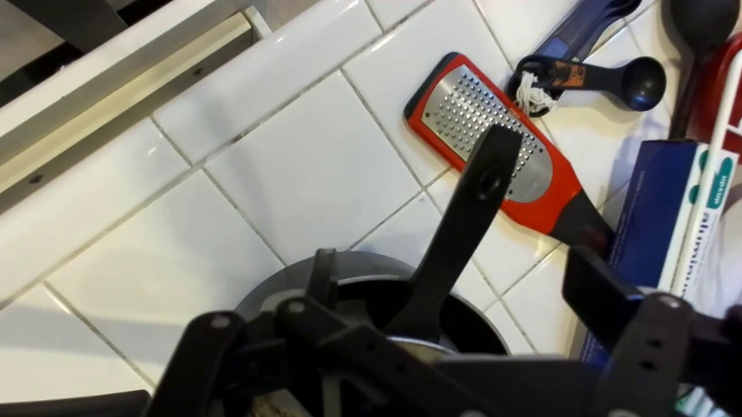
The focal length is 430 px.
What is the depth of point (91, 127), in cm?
32.3
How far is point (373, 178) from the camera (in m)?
0.301
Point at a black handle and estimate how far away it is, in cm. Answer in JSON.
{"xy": [480, 191], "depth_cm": 17.9}
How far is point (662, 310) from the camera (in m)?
0.111
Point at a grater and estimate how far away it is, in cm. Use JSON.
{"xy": [457, 106], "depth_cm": 30.3}
